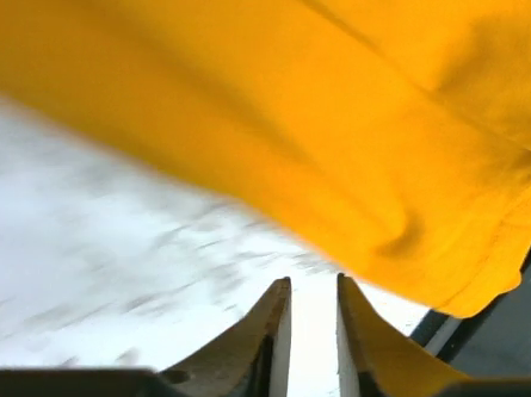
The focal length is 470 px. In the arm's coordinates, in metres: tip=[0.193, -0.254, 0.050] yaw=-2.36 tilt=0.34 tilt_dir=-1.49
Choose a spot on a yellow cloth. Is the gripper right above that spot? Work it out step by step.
Yellow cloth: pixel (407, 100)
Going straight down, the gripper lands at: (290, 221)
Offset right in the image ≈ 0.043 m
Offset up in the image ≈ 0.043 m
Image right, in the arm's axes = (cos(yaw), sin(yaw)) = (cos(-2.36), sin(-2.36)) = (-0.710, -0.704)
Image up, in the arm's axes = (-sin(yaw), cos(yaw)) = (0.704, -0.710)
Move = offset right × image right + offset up × image up = 0.043 × (-0.710, -0.704) + 0.043 × (0.704, -0.710) = (0.000, -0.061) m
Target = tip + move = (0.193, -0.254) + (0.000, -0.061) = (0.193, -0.315) m
Length of the move = √(0.000² + (-0.061)²) = 0.061 m
Lined up (within 0.02 m)? 0.061 ≥ 0.02, so no
